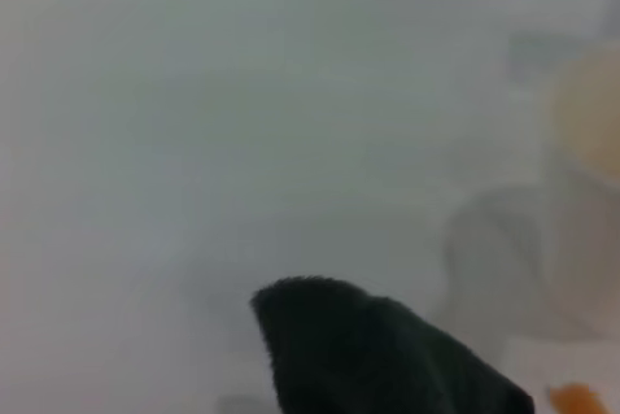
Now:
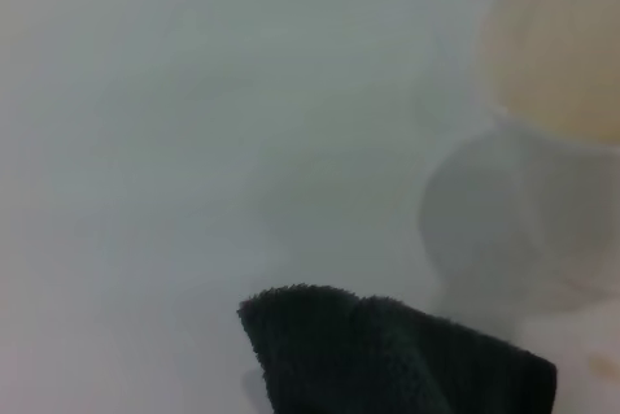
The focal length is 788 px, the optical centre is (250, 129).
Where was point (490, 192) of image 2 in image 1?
[506, 237]
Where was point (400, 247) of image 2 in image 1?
[418, 264]
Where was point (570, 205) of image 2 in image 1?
[590, 244]
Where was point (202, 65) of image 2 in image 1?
[263, 76]
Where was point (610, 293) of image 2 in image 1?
[596, 339]
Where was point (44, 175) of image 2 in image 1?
[102, 136]
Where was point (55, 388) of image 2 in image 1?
[85, 315]
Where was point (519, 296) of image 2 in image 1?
[517, 325]
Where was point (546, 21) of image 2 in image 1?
[597, 95]
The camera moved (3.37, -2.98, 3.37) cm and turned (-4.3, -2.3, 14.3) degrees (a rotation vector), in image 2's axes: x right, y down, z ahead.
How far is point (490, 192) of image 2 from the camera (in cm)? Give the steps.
Same point in image 1: (506, 237)
Lens distortion: small
Without the rotation = (506, 237) rotated by (4.3, 2.3, -14.3) degrees = (552, 108)
Shift in y = 108 - 192 = -84 px
Pixels from centre = 108 - 129 = -21 px
Depth = (focal length * move down - pixels from centre * move ahead) / shift = (788 * (-2.98) - (-21) * 3.37) / (-84) = (-2348.24 - (-70.77)) / (-84) = -2277.47 / (-84) = 27.1 cm
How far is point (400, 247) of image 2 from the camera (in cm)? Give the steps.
Same point in image 1: (418, 264)
Lens distortion: small
Without the rotation = (418, 264) rotated by (4.3, 2.3, -14.3) degrees = (471, 156)
Shift in y = 156 - 247 = -91 px
Pixels from centre = 156 - 129 = 27 px
Depth = (focal length * move down - pixels from centre * move ahead) / shift = (788 * (-2.98) - 27 * 3.37) / (-91) = (-2348.24 - 90.99) / (-91) = -2439.23 / (-91) = 26.8 cm
